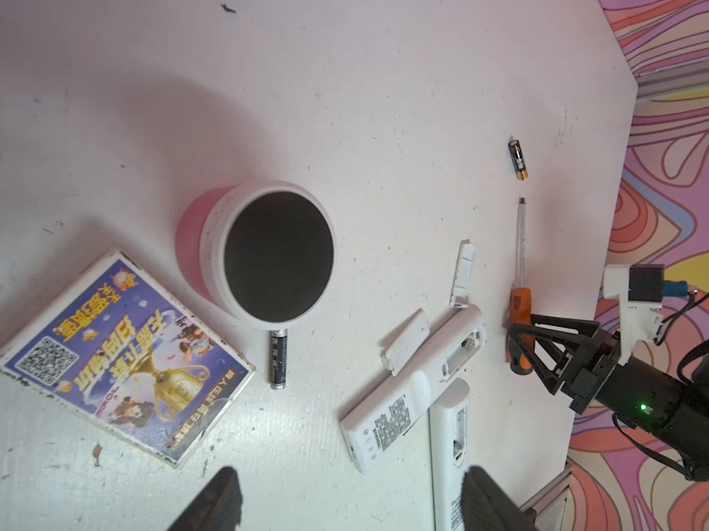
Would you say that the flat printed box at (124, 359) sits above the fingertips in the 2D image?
Yes.
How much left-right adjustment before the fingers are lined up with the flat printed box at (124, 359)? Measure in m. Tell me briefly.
I'd say 0.098 m to the left.
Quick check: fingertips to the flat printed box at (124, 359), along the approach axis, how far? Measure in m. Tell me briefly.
Estimated 0.062 m.
